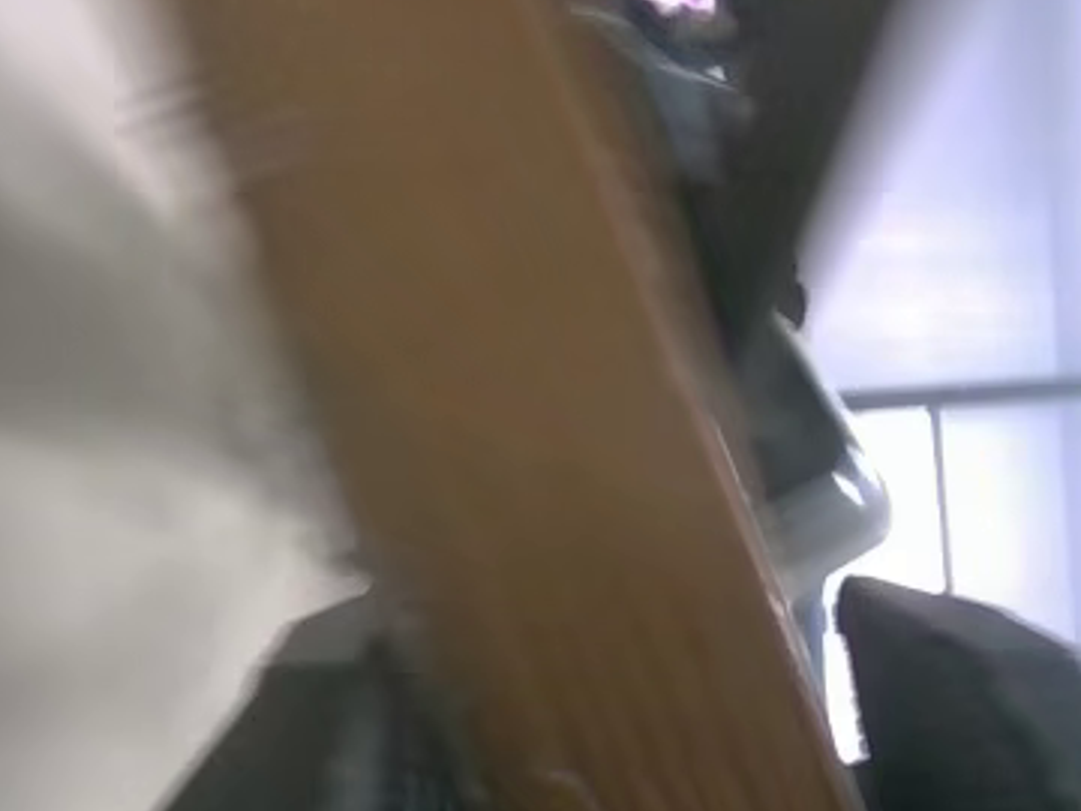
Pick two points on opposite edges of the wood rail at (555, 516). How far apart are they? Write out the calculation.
True size ≈ 2.4 cm
Edges: (388, 578), (726, 453)
Apparent size = sqrt((726 - 388)^2 + (578 - 453)^2) = 360 px
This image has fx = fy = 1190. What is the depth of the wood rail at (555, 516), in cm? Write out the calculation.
Distance = focal length * true size / apparent size = 1190 * 2.4 / 360 = 7.9 cm
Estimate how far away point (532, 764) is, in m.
0.08
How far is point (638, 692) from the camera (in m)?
0.08
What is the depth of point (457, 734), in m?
0.08
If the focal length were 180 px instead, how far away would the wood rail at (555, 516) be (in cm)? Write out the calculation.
Distance = focal length * true size / apparent size = 180 * 2.4 / 360 = 1.2 cm
